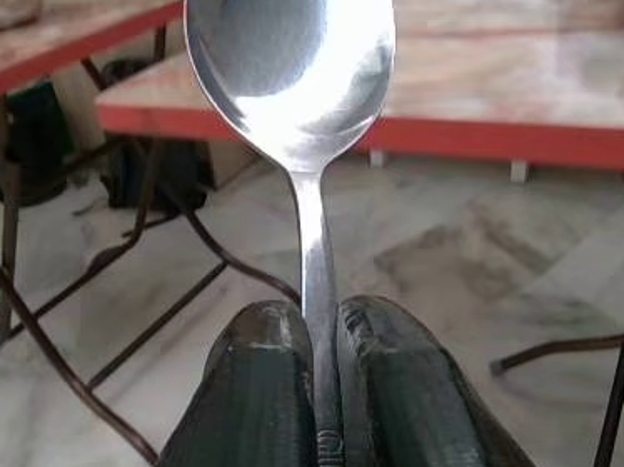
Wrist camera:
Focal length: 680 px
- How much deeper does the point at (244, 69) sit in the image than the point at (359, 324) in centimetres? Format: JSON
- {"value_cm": 4.3}
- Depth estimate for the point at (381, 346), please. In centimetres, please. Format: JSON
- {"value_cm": 7.7}
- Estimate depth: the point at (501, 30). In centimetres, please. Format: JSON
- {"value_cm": 45.1}
